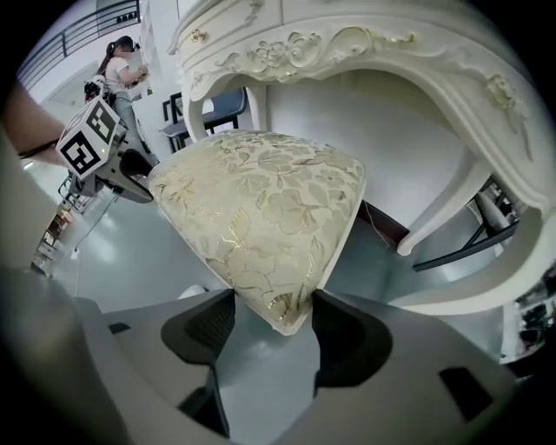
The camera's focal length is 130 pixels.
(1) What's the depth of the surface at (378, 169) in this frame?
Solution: 18 inches
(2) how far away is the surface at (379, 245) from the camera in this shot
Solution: 19 inches
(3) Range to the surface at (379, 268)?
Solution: 17 inches
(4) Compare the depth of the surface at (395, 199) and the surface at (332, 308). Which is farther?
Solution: the surface at (395, 199)
